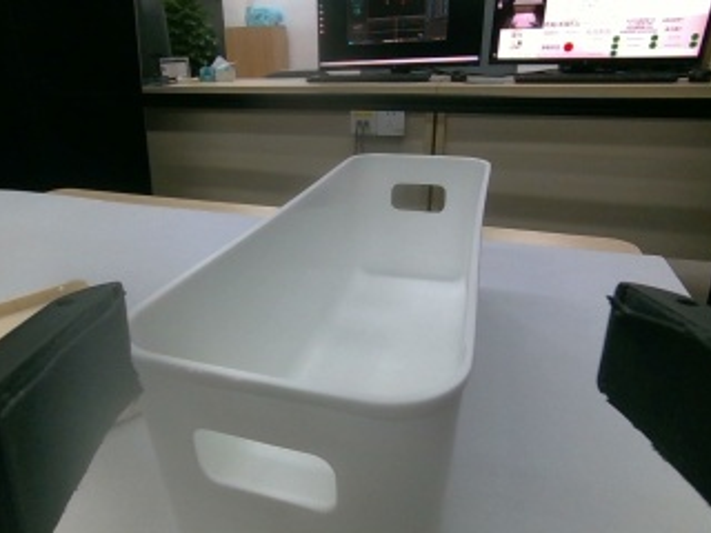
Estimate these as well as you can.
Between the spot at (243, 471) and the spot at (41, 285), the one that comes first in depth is the spot at (243, 471).
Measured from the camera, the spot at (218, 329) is 18.9 cm away.
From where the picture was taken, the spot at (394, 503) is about 12.2 cm away.
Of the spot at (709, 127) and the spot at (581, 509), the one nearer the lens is the spot at (581, 509).
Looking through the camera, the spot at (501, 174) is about 152.0 cm away.
